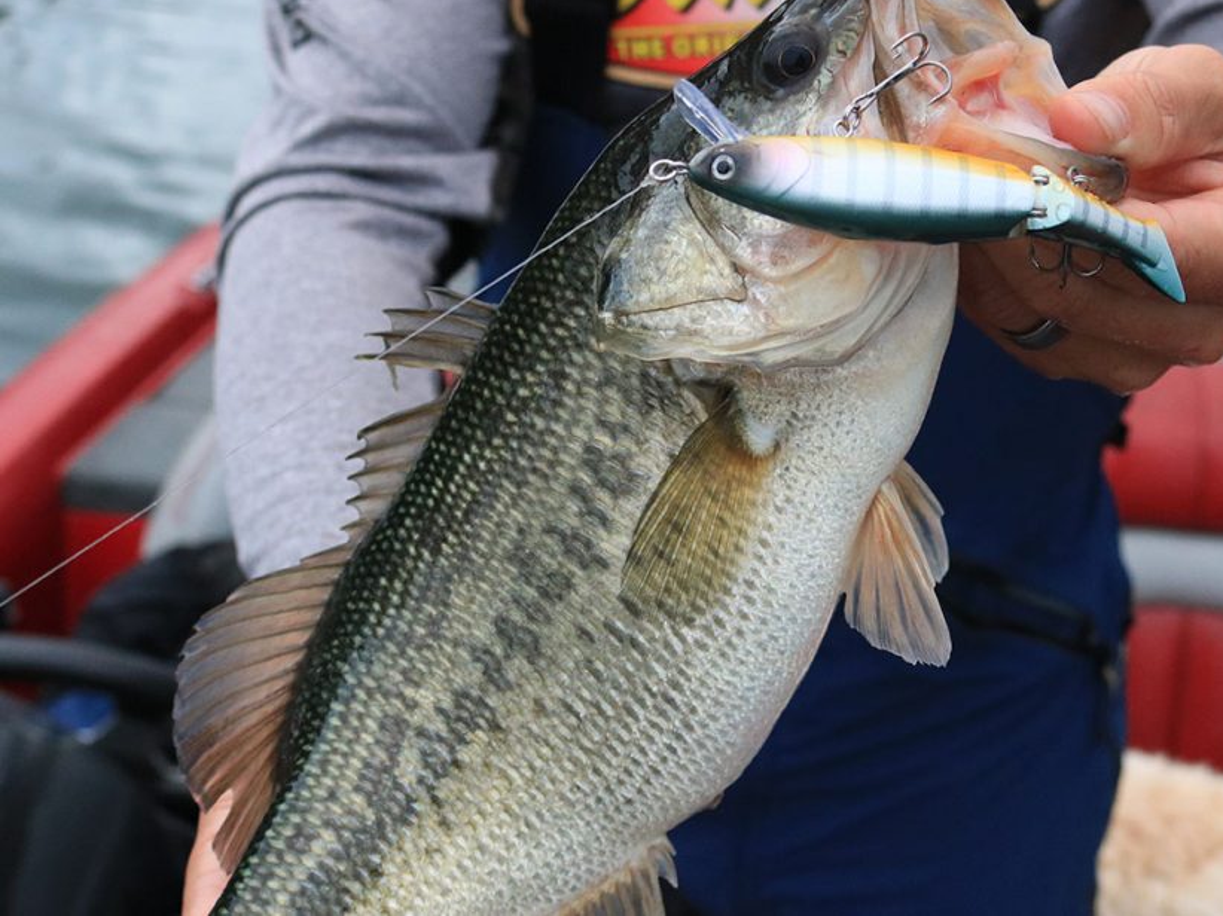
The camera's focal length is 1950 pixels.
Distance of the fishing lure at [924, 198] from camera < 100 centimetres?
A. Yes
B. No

A.

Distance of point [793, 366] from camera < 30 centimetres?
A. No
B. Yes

A.

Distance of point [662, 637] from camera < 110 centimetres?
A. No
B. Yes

B.

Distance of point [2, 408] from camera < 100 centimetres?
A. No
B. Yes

A.

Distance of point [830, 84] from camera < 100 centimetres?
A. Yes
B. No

A.

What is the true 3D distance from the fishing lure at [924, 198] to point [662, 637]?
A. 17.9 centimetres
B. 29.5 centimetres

A.

